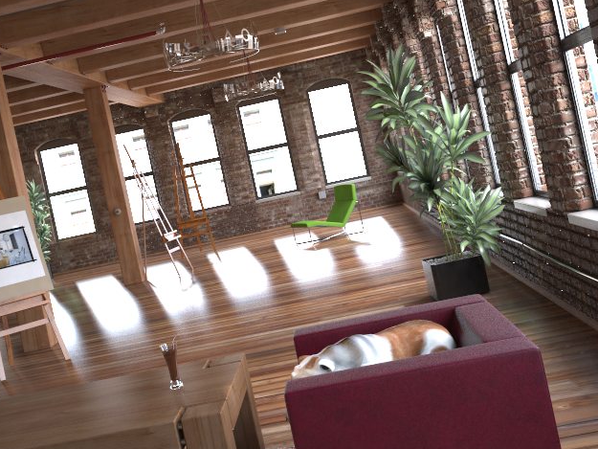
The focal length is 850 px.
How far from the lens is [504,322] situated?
10.8ft

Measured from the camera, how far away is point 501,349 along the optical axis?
291cm

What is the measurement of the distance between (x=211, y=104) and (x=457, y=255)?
11085mm

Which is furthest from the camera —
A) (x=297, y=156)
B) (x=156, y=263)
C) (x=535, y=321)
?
(x=297, y=156)

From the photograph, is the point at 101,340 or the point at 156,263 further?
the point at 156,263

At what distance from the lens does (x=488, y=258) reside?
6.81 meters

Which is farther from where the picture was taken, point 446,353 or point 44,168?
point 44,168

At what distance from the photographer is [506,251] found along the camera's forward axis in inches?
299

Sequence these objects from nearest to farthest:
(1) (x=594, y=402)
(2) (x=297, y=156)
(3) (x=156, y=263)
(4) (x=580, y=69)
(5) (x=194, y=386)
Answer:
(5) (x=194, y=386) → (1) (x=594, y=402) → (4) (x=580, y=69) → (3) (x=156, y=263) → (2) (x=297, y=156)

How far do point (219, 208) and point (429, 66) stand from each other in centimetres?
872

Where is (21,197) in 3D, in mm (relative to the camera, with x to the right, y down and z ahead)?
(-2647, -253, 7942)

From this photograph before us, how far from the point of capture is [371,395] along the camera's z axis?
2.89 metres

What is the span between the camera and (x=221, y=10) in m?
9.70

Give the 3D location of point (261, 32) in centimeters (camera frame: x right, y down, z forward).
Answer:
(-50, -258, 1124)

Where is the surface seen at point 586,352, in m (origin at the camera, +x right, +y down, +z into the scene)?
(1.56, 0.69, 4.78)

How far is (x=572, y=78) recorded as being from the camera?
5169 millimetres

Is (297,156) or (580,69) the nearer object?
(580,69)

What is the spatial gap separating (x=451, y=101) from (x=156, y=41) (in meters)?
4.11

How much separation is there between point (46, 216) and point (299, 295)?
10.3m

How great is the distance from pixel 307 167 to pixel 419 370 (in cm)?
1480

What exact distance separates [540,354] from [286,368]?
10.1 feet

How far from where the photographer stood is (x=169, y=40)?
22.0 ft

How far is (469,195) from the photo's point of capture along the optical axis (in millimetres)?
7285
